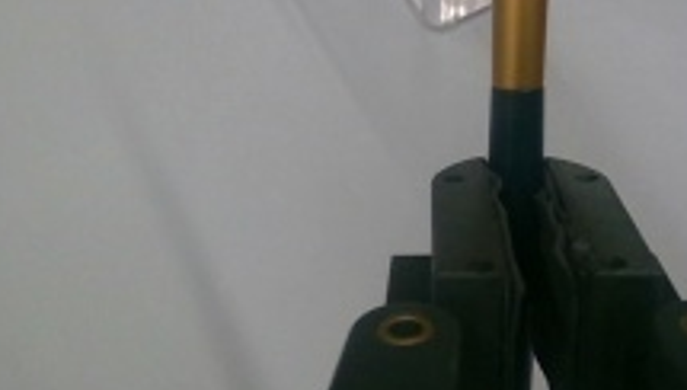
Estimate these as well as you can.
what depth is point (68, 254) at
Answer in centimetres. 25.1 cm
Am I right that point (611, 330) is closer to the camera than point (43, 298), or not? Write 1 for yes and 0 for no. 1
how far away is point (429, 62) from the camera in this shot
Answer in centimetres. 26.6 cm
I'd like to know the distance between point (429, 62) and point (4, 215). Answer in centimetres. 16.0 cm
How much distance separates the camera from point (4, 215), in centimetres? 25.9 cm
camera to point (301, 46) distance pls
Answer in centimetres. 27.3 cm
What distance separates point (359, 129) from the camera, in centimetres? 25.9 cm
